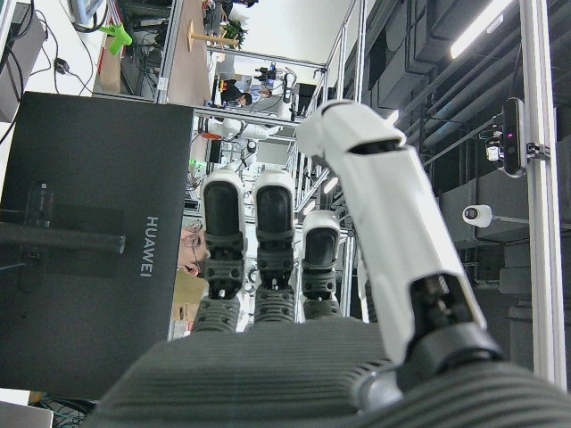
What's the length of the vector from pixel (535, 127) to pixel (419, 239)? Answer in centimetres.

69.3 centimetres.

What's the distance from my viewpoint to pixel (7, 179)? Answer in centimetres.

73.5 centimetres.

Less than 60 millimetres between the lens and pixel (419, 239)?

Nope.

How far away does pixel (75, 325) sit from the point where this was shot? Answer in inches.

28.0 inches.

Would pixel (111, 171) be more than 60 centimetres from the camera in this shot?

Yep.

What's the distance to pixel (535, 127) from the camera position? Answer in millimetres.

664 millimetres.

